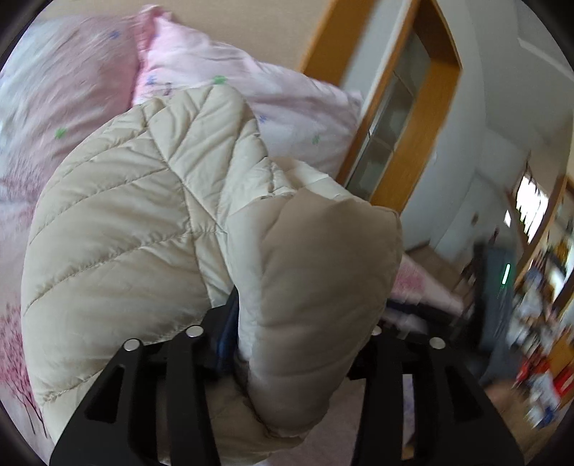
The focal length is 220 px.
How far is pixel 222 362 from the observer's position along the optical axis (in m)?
0.064

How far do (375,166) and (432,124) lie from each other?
0.597 metres

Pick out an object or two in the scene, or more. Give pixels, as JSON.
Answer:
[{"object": "cream quilted puffer jacket", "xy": [144, 229]}]

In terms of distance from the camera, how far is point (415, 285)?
45.0 cm

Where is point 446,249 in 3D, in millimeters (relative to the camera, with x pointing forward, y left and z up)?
(2544, -2302, -234)

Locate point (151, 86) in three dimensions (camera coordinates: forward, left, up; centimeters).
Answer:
(26.7, 23.4, 25.7)

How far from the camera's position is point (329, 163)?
52.3cm

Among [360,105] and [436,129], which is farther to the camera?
[436,129]

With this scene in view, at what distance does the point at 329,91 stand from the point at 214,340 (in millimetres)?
482

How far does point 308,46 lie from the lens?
1.514ft

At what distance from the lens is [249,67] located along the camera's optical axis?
11.61 inches

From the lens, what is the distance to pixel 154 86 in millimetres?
268

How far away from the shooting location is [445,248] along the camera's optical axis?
254.6 centimetres

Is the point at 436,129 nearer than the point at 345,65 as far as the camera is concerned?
No

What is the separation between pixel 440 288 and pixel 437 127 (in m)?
1.305

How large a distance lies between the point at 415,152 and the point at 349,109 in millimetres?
1268

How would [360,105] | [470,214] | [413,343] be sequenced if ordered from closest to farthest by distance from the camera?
[413,343], [360,105], [470,214]

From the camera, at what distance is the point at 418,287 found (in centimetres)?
44.8
